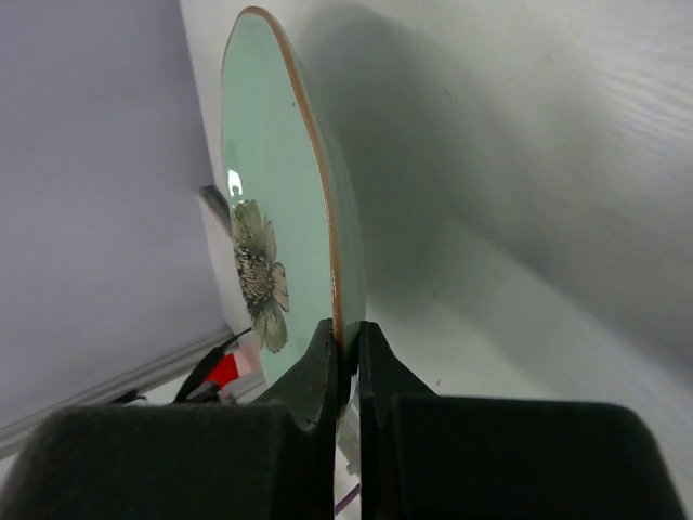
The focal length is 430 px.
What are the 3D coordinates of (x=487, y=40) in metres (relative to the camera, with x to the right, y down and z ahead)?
(0.043, -0.070, 0.134)

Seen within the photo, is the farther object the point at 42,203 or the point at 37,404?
the point at 37,404

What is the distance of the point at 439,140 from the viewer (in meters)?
0.168

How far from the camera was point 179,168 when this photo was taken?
20.71 inches

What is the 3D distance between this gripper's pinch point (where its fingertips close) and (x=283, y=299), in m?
0.098

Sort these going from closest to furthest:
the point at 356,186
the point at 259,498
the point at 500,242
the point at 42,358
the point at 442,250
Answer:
1. the point at 259,498
2. the point at 500,242
3. the point at 442,250
4. the point at 356,186
5. the point at 42,358

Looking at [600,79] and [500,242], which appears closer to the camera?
[600,79]

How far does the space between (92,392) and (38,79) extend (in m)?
0.486

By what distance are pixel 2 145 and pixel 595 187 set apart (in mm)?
506

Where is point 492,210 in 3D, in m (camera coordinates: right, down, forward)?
(0.052, -0.019, 0.158)

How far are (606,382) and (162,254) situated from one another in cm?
57.5

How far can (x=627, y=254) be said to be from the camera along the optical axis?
121 millimetres

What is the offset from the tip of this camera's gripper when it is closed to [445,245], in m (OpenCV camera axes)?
(0.044, -0.031, 0.040)

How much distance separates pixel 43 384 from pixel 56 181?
33.9cm

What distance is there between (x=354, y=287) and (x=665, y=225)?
0.084 meters

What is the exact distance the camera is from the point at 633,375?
5.25 inches

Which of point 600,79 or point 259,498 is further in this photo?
point 600,79

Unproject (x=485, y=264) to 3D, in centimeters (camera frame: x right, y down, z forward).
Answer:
(5.4, 0.1, 17.2)

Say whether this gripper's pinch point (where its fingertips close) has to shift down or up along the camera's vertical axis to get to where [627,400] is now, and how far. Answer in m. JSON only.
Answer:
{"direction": "down", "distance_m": 0.022}

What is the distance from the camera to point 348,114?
0.215 metres

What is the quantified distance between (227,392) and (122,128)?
1.000 ft

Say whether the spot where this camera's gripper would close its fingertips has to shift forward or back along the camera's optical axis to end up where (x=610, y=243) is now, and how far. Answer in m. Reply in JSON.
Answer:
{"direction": "back", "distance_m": 0.024}

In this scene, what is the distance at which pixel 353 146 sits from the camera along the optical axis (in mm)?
221

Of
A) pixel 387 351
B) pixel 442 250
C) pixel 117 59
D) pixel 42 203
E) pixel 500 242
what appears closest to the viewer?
pixel 387 351

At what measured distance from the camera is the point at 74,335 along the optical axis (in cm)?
59.3

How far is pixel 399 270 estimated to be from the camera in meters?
0.228

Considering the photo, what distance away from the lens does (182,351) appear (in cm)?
73.4
